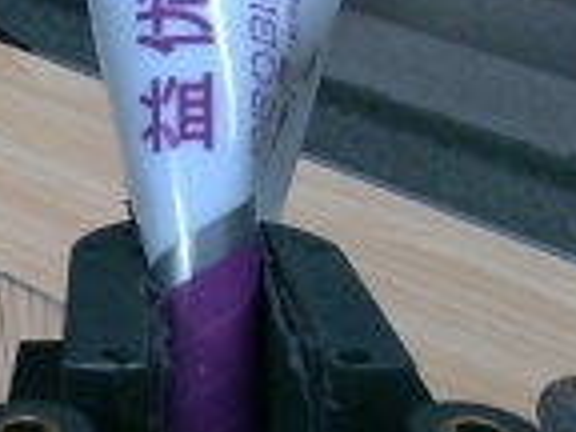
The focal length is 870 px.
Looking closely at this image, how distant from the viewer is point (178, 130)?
9.3 cm

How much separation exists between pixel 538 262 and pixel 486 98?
1.149 metres

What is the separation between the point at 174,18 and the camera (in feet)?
0.303

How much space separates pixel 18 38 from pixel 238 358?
1555 mm

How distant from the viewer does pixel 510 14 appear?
1.750 meters

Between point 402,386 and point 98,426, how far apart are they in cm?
2.7

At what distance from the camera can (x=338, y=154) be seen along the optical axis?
1.420 metres

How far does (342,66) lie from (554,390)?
1.218m

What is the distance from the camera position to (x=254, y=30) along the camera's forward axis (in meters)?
0.096

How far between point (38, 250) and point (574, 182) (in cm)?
117.1

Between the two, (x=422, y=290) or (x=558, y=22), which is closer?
(x=422, y=290)

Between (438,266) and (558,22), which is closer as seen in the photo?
(438,266)

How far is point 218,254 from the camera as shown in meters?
0.093

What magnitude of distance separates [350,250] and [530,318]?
0.283ft

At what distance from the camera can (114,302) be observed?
3.33 inches

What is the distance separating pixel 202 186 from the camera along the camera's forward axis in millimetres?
93

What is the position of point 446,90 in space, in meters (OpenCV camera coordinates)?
(0.259, -0.213, 1.564)

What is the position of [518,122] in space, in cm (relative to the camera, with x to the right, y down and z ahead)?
(36.5, -15.3, 152.5)

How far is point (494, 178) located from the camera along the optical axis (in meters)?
1.426

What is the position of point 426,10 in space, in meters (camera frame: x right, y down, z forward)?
(0.249, -0.387, 1.725)
